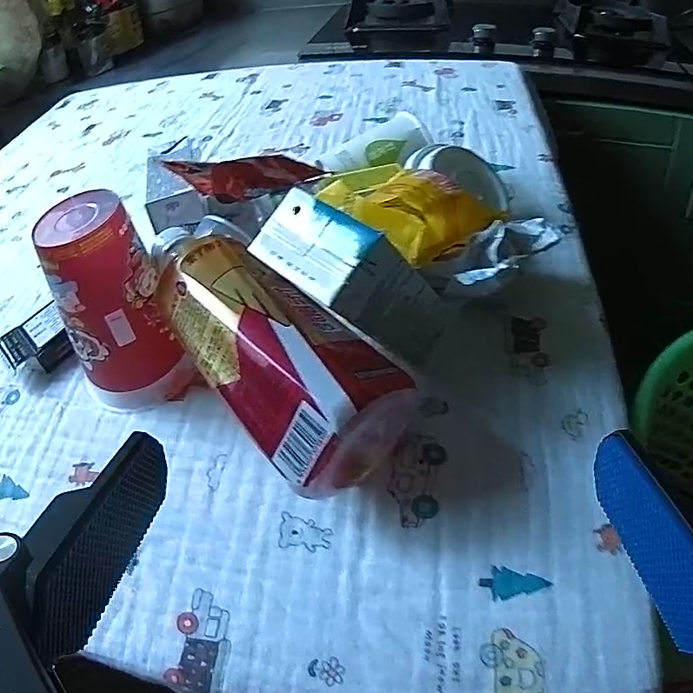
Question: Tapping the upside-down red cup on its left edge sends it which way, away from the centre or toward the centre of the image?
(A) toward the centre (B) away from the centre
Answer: (A)

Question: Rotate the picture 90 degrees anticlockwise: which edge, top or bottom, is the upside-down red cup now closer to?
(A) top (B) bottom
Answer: (B)

